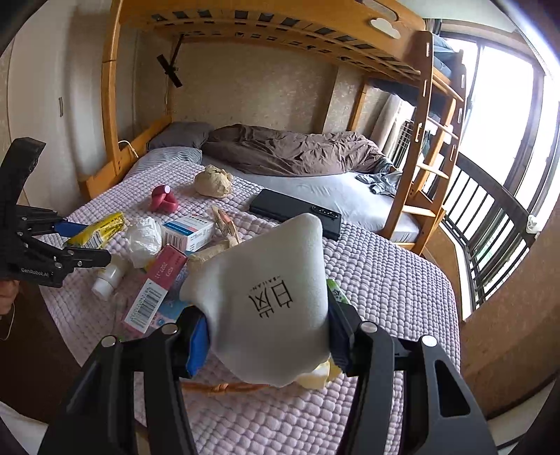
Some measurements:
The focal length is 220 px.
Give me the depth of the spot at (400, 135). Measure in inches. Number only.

80.8

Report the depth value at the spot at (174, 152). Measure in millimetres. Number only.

1150

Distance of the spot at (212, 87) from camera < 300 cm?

yes

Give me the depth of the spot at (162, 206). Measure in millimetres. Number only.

312

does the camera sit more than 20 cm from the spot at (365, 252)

yes

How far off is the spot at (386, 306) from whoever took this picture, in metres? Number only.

0.263

